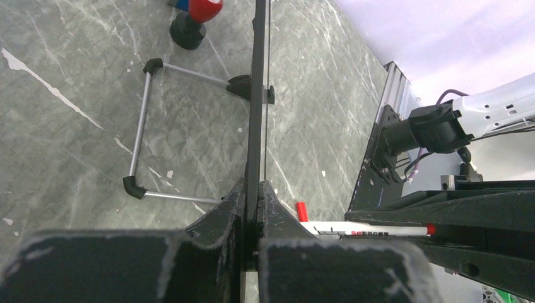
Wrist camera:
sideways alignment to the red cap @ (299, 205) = 2.0 inches to the right
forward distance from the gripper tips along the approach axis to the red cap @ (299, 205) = 4.0 inches
